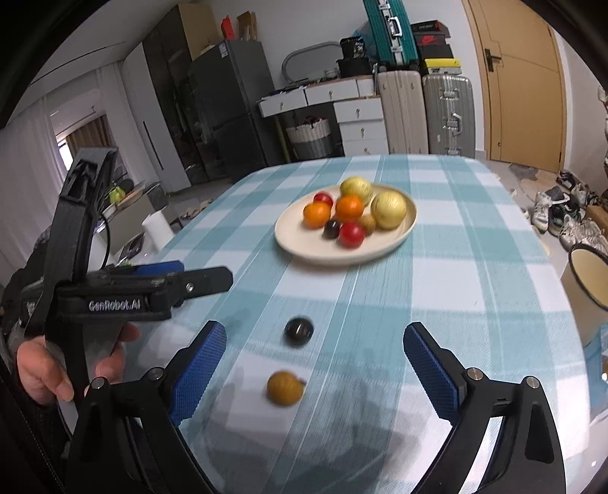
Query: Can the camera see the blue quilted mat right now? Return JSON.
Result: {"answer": false}
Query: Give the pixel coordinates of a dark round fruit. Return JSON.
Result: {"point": [298, 330]}
